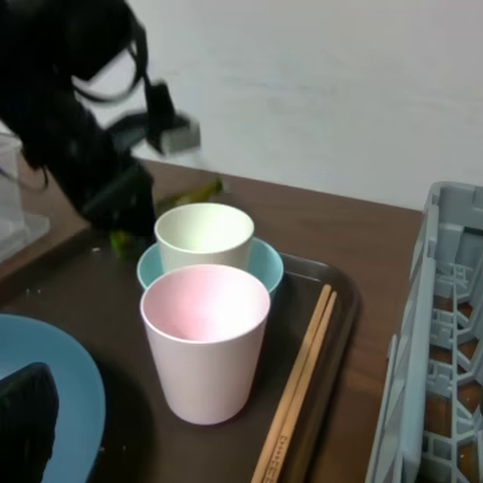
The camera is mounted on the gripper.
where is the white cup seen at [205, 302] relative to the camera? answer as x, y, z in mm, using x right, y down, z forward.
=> -38, 42, 293
